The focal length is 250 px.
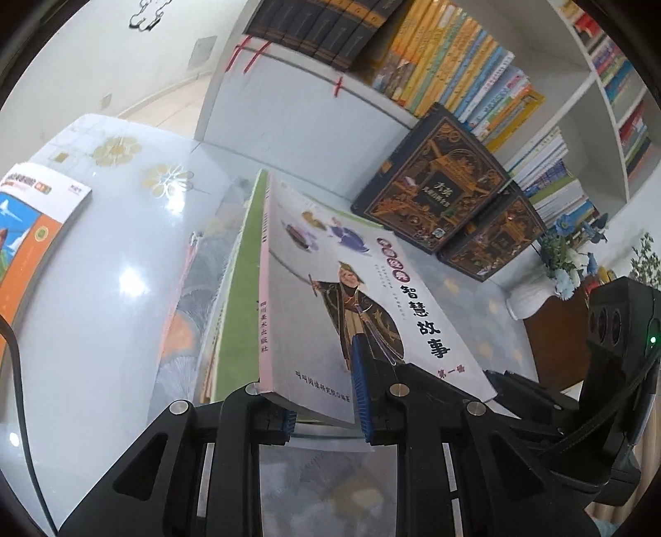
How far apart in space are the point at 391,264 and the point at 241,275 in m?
0.141

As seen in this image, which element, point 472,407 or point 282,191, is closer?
point 472,407

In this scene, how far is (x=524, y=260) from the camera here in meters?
0.552

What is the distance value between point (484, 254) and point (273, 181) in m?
0.469

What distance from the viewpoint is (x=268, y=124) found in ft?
1.036

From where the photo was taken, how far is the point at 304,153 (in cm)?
35.7

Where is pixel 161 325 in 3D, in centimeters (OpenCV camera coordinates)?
(-13.6, 4.1, 17.2)

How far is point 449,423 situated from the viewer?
0.064m

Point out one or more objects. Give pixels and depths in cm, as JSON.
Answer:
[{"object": "grey book", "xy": [331, 298], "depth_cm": 15.2}]

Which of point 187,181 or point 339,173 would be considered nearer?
point 187,181

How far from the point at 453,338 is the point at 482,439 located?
0.428 ft

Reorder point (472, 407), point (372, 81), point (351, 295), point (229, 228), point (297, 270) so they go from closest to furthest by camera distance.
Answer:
point (472, 407)
point (297, 270)
point (351, 295)
point (229, 228)
point (372, 81)

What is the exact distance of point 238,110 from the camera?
29.2 cm

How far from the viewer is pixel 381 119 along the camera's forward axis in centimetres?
30.9

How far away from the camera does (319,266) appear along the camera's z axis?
0.550ft

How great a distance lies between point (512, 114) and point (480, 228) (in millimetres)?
247

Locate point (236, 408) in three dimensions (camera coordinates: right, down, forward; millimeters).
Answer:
(-29, 42, 69)

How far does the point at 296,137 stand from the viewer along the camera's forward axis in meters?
0.335
